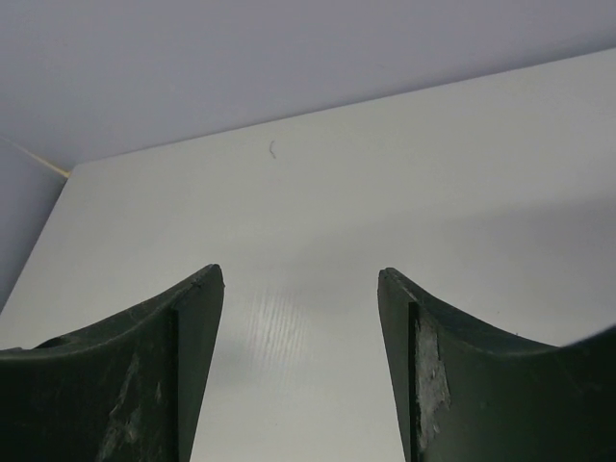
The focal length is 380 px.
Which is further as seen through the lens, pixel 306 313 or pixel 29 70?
pixel 29 70

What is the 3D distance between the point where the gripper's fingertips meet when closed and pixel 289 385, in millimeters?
269

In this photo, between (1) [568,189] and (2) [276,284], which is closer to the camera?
(1) [568,189]

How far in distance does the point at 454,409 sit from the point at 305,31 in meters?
0.456

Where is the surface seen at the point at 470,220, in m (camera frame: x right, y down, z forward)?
(0.156, -0.007, 0.380)

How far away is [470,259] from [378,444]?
0.611 ft

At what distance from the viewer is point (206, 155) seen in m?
0.601

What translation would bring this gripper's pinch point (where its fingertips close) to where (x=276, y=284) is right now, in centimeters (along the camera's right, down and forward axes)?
(-4.1, 4.8, 28.8)

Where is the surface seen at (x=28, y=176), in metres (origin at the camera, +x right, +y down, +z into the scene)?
(-0.570, -0.103, 0.743)

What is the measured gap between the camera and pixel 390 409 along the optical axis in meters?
0.331

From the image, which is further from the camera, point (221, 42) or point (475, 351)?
point (221, 42)

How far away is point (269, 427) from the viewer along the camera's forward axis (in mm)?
366

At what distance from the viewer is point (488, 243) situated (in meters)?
0.363

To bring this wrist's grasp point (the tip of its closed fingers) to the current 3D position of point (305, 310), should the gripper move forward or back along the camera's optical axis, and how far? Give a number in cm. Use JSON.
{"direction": "forward", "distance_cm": 25.9}

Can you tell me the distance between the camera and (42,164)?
76.9 centimetres

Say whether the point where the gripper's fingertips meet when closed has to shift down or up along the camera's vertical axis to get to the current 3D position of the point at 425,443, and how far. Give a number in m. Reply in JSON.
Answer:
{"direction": "down", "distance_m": 0.033}

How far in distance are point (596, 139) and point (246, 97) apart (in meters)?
0.425

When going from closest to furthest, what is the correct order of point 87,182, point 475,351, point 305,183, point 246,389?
point 475,351, point 246,389, point 305,183, point 87,182

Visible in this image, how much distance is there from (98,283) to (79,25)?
35.1cm

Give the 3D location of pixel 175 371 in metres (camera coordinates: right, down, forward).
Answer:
(-0.037, 0.038, 0.101)

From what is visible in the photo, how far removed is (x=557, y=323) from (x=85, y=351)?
1.139 ft

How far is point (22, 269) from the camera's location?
0.719 metres

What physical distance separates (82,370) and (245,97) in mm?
529

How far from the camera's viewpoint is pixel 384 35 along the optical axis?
1.422 ft

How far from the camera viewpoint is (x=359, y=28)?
42.9cm

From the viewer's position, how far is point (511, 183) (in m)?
0.381

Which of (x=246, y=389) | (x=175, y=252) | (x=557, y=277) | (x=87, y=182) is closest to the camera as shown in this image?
(x=557, y=277)
